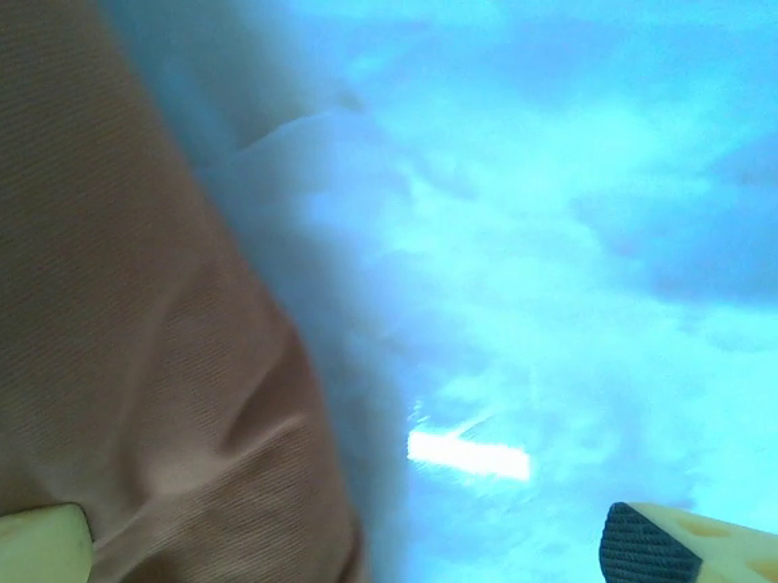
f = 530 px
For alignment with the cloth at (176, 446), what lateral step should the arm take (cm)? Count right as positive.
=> -3.4
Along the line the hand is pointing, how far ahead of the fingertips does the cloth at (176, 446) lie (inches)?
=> 0.6
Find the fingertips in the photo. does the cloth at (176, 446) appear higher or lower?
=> higher
